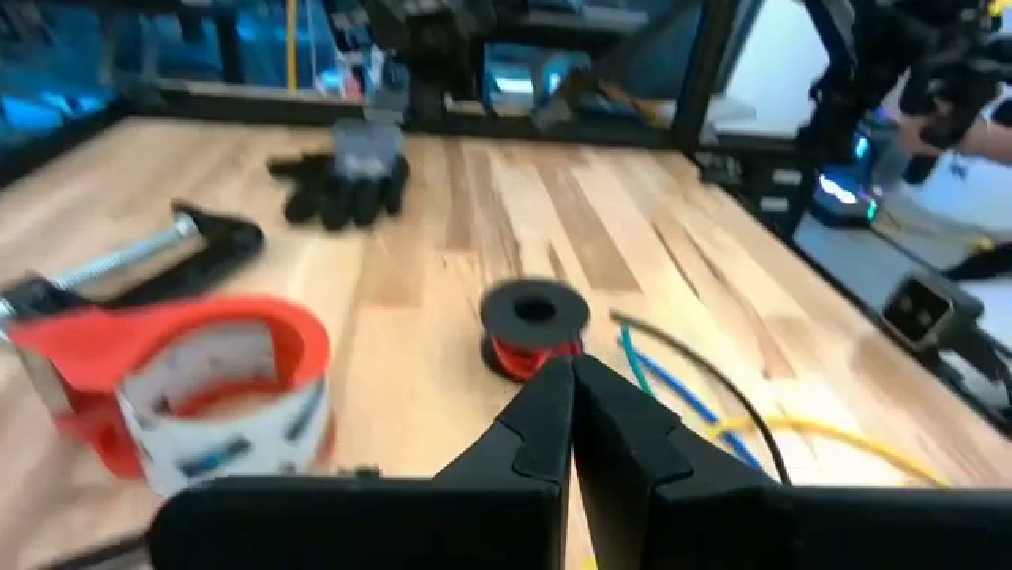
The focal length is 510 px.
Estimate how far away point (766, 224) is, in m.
0.559
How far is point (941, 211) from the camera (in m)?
2.864
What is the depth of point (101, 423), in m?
0.240
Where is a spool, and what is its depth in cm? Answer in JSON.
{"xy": [535, 314], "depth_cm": 32.4}
